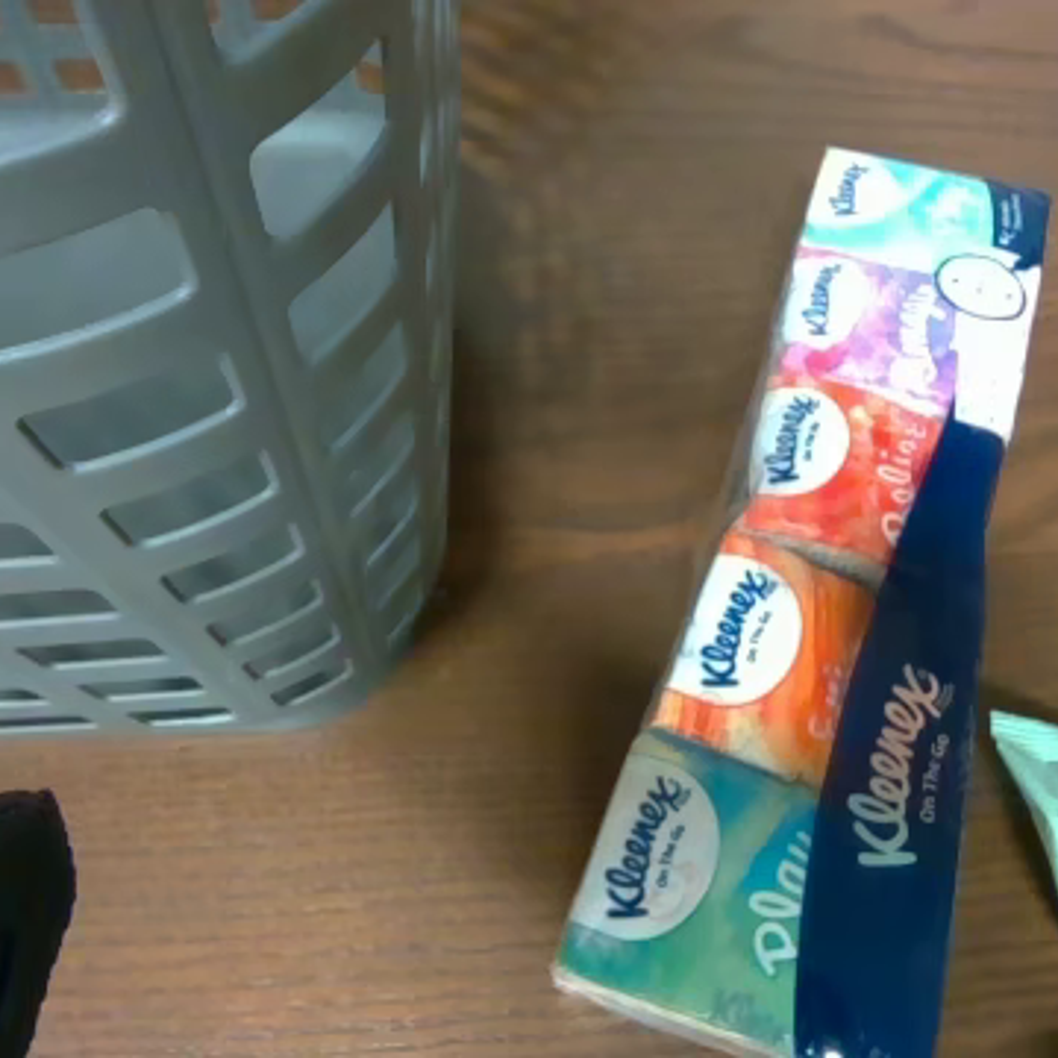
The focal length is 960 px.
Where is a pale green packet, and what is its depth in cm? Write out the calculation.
Position in the image: (677, 953)
Edges: (592, 858), (799, 927)
Span in the image = sqrt((799 - 592)^2 + (927 - 858)^2) = 218 px
Actual span ≈ 4.2 cm
Depth = focal length * actual span / span in the image = 960 * 4.2 / 218 = 18.5 cm
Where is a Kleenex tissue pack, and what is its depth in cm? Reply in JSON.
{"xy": [756, 936], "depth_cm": 18.3}
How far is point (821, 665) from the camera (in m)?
0.212
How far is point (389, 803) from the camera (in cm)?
25.4
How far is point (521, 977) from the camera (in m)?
0.232
